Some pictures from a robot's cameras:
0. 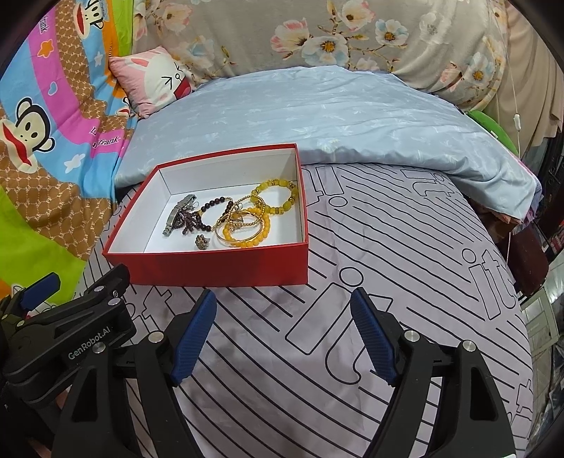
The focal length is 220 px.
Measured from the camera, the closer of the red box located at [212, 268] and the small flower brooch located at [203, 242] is the red box.
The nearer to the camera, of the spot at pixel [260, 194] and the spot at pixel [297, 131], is the spot at pixel [260, 194].
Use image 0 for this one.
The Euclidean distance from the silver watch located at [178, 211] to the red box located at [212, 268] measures 15cm.
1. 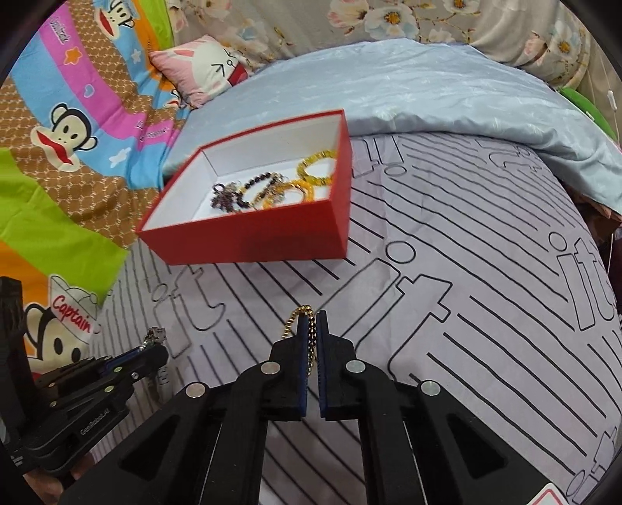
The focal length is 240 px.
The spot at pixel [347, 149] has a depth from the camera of 24cm.
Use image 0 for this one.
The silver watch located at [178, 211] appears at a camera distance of 29cm.
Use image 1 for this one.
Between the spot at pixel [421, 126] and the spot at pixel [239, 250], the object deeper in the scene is the spot at pixel [421, 126].
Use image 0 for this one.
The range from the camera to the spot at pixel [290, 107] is 49cm.
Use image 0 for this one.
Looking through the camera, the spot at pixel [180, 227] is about 29cm away.
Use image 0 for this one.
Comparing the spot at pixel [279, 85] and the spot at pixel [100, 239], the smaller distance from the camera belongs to the spot at pixel [100, 239].
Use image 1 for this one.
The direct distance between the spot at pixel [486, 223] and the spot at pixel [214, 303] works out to 27cm.
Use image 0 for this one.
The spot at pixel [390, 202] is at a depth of 29cm.
